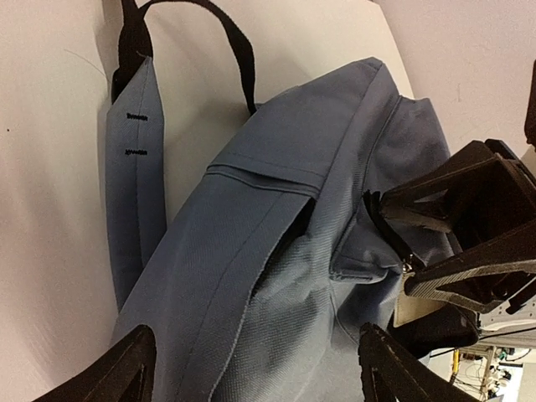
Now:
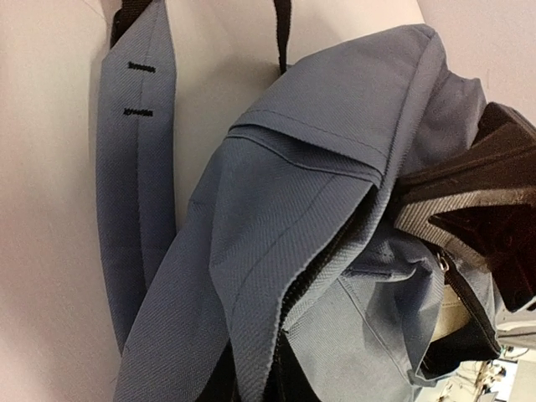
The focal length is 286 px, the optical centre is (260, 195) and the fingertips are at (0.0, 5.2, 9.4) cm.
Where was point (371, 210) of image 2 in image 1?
[311, 215]
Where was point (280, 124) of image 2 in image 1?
[243, 163]
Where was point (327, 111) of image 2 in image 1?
[279, 149]
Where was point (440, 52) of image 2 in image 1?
[388, 81]
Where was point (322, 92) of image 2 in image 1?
[275, 133]
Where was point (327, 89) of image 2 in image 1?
[280, 130]
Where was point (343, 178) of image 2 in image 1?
[289, 194]
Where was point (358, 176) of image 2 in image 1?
[300, 192]
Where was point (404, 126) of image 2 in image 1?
[344, 151]
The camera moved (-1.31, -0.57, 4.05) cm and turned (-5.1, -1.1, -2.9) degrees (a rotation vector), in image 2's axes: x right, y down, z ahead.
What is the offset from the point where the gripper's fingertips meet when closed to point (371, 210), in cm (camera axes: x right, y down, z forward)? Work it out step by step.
Same point in image 1: (311, 215)
Lens distortion: too large to triangulate
Estimated depth ≈ 9.5 cm
Right of the camera ≈ 3.9 cm
Down from the camera ≈ 0.5 cm
Offset = (right, down, depth) − fingertips = (3.9, 0.5, 9.5) − (0.0, 5.2, 9.4) = (3.9, -4.7, 0.1) cm
Between the fingers? no
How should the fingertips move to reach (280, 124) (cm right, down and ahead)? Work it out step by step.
Same point in image 1: (243, 163)
Lens distortion: small
Corrected for the turn = (243, 163) rotated by (5.1, 1.1, 2.9) degrees = (251, 136)
Disparity in x = 251 − 280 = -29 px
Pixels from centre = 251 − 260 = -9 px
Depth = (focal length × move right − pixels from centre × move ahead) ÷ disparity = (286 × (-1.31) − (-9) × 4.05) ÷ (-29) = (-374.66 − (-36.45)) ÷ (-29) = -338.21 ÷ (-29) = 11.7 cm
Right of the camera = (x − centre x) × depth ÷ focal length = (280 − 260) × 11.7 ÷ 286 = 0.8 cm
Down from the camera = (y − centre y) × depth ÷ focal length = (124 − 195) × 11.7 ÷ 286 = -2.9 cm
Offset = (right, down, depth) − fingertips = (0.8, -2.9, 11.7) − (0.0, 5.2, 9.4) = (0.8, -8.1, 2.3) cm
Between the fingers? no
